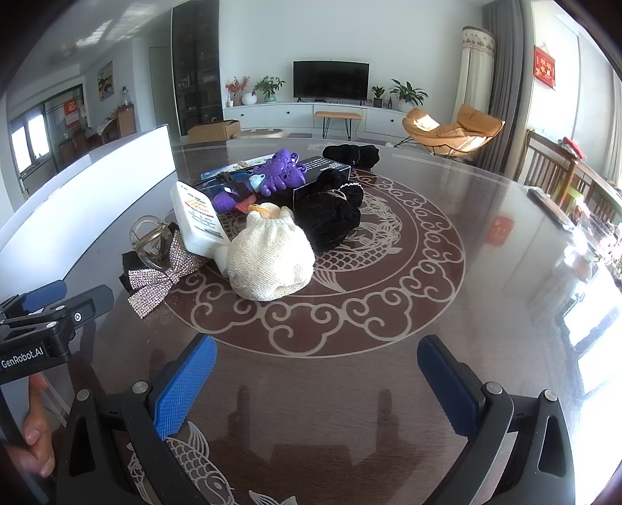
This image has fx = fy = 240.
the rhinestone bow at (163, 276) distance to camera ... 0.170 m
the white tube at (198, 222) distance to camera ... 0.182 m
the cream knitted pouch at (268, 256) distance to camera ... 0.162 m
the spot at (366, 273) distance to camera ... 0.206 m
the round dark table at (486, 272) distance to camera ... 0.209 m
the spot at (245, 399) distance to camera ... 0.126 m
